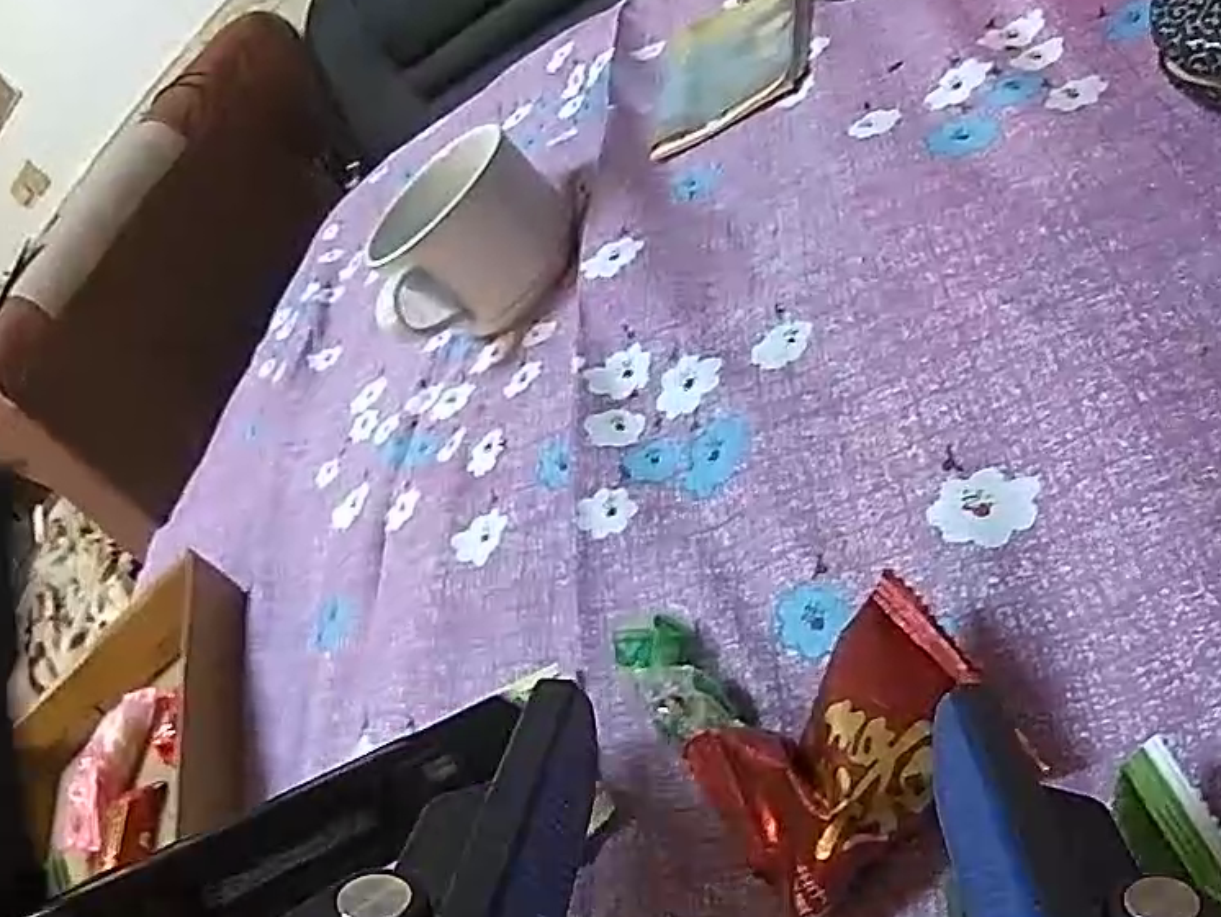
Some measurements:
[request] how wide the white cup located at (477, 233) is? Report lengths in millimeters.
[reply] The white cup located at (477, 233): about 88 millimeters.
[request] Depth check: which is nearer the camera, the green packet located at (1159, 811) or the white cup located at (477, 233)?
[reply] The green packet, by the look of it.
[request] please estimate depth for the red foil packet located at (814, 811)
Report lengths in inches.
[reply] Its depth is about 7.3 inches.
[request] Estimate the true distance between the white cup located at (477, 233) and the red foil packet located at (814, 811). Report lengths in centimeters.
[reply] It's about 29.9 centimeters.
